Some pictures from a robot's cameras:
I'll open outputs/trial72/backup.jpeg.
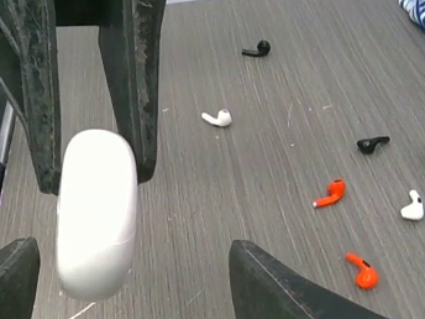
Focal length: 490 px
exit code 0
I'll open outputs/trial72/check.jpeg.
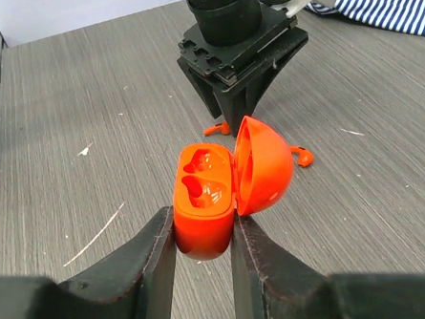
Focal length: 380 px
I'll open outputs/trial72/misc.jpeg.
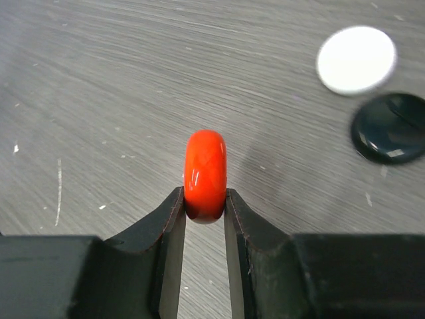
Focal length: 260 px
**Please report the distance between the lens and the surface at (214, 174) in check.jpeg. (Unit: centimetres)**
13.5

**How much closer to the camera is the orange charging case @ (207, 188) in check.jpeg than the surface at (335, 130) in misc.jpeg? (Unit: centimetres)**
6.3

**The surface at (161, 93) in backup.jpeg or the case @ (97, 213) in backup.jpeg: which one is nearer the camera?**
case @ (97, 213) in backup.jpeg

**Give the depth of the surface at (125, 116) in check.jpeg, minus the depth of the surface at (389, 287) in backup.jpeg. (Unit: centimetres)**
7.5

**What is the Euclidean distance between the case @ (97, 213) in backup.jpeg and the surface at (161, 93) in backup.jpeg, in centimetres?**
43.6

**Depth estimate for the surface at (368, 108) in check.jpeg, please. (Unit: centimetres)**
42.1

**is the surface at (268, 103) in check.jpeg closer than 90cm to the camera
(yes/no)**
Yes

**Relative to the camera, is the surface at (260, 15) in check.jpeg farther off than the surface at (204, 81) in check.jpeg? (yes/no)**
No

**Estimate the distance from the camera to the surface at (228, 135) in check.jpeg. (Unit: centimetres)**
41.4

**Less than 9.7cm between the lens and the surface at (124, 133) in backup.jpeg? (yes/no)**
No

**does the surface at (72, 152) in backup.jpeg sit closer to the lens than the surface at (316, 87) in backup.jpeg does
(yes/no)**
Yes

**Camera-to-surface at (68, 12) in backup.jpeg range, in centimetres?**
18.0

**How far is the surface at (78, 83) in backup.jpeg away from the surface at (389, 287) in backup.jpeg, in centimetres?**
38.9

